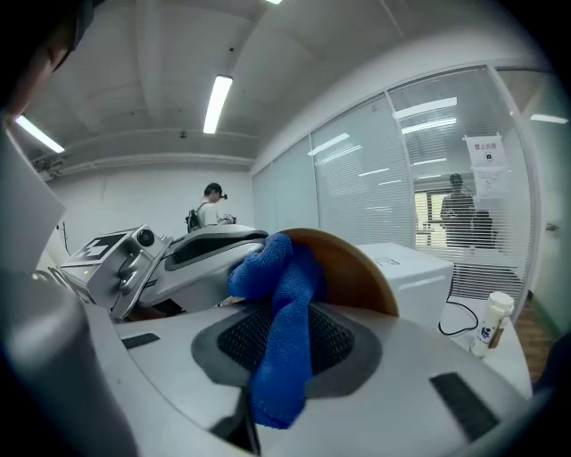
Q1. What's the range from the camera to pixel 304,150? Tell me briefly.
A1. Close to 172.3cm.

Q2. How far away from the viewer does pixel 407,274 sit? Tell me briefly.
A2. That's 27.8cm.

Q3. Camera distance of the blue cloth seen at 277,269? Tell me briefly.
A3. Estimated at 9.2cm.

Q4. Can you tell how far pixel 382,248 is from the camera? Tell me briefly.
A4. Its depth is about 55.4cm.

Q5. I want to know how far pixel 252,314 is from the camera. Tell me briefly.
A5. Somewhere near 7.6cm.

